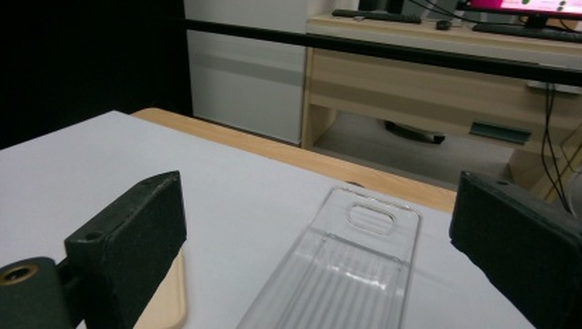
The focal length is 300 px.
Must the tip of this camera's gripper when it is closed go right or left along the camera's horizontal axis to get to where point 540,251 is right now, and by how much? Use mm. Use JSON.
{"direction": "right", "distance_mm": 47}

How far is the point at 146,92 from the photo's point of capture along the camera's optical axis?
153.5 centimetres

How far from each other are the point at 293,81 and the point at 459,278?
54.23 inches

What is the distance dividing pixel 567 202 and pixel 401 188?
1282 mm

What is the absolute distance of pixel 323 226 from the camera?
1.154 feet

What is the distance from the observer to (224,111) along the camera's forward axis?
1.862m

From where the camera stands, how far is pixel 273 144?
61.1 cm

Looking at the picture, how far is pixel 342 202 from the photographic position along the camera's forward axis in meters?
0.326

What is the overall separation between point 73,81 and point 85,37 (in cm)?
19.0

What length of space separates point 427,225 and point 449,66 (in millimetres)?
758

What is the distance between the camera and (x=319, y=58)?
4.845ft

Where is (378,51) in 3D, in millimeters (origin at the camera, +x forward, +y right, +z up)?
(1041, 308, 395)

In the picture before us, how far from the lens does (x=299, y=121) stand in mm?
1671

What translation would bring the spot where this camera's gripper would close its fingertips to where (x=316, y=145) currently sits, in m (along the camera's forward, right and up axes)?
(1.794, 0.158, 0.122)

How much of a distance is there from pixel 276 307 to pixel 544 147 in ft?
4.661

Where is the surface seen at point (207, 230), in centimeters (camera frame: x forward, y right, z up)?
(36.7, -10.1, -8.3)

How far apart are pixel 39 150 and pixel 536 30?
170.2cm

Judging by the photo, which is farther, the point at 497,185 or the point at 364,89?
the point at 364,89

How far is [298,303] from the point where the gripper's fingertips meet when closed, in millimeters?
217

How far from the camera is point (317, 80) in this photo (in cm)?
153.8

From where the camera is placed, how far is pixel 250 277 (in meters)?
0.313

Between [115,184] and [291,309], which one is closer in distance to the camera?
[291,309]

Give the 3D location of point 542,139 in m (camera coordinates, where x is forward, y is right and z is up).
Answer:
(1.152, 0.984, 0.097)

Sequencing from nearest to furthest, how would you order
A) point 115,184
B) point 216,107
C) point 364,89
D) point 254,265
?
point 254,265 → point 115,184 → point 364,89 → point 216,107

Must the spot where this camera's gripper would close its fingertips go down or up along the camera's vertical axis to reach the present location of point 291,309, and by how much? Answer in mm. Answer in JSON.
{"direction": "down", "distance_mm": 132}

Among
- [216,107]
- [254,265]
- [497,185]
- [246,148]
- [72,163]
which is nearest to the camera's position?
[497,185]

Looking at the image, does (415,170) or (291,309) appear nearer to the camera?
(291,309)
